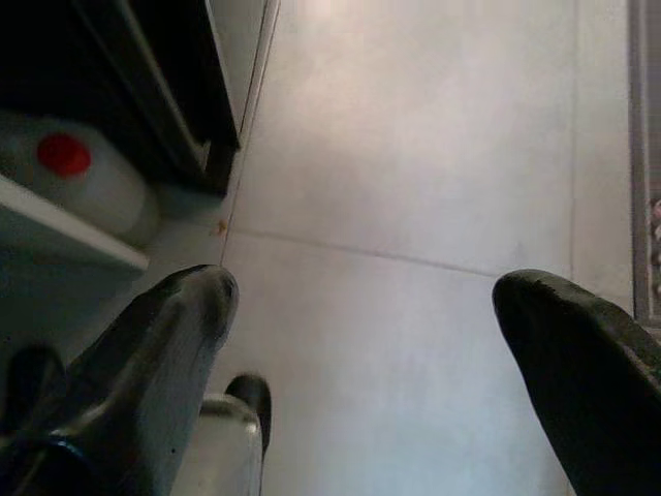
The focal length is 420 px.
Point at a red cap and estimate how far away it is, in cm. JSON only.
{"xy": [77, 171], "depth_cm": 44.2}
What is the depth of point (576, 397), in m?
0.073
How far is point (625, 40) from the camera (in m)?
0.778
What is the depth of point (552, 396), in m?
0.080
